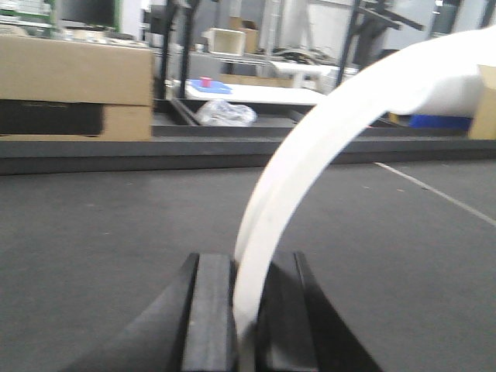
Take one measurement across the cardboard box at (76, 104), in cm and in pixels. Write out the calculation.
True size: about 23.0 cm
Endpoints: (76, 42), (76, 139)
Apparent size = 139 - 42 = 97 px
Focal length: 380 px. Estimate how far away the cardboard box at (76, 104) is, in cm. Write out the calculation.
Depth = focal length * true size / apparent size = 380 * 23.0 / 97 = 90.1 cm
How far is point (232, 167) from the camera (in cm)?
107.5
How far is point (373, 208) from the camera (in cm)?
93.2
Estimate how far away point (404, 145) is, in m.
1.31
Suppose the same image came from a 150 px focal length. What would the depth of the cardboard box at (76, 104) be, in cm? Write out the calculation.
Depth = focal length * true size / apparent size = 150 * 23.0 / 97 = 35.6 cm
